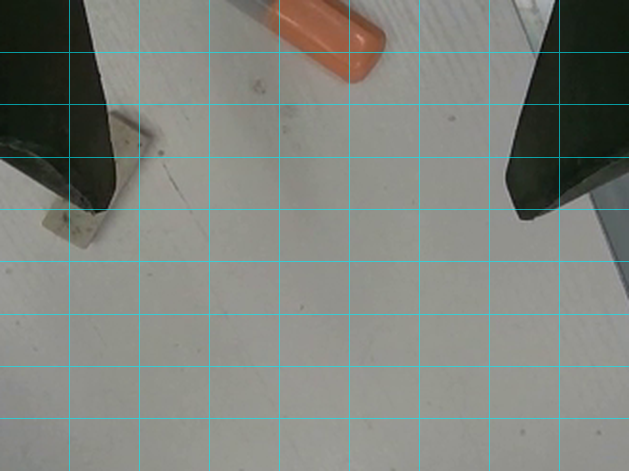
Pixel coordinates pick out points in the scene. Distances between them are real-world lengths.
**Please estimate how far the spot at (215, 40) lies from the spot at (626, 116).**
219mm

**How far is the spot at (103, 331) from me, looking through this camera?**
323mm

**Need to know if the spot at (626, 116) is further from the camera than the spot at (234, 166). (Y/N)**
N

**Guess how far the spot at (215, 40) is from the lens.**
298mm

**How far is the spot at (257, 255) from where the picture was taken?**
322mm

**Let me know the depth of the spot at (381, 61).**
307mm

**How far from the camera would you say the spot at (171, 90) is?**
301mm

